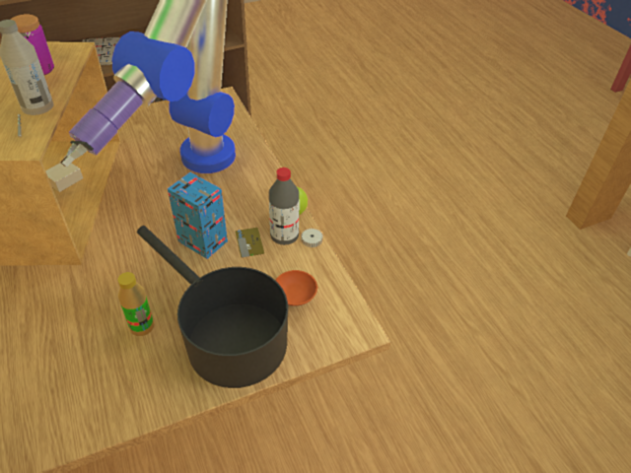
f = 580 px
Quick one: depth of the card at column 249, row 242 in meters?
1.31 m
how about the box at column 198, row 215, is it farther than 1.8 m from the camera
no
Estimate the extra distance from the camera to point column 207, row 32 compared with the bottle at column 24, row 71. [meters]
0.20 m
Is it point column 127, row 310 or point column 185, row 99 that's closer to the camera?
point column 127, row 310
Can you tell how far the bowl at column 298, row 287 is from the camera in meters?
1.22 m
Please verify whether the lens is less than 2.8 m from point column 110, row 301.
yes
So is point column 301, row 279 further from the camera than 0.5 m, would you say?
yes
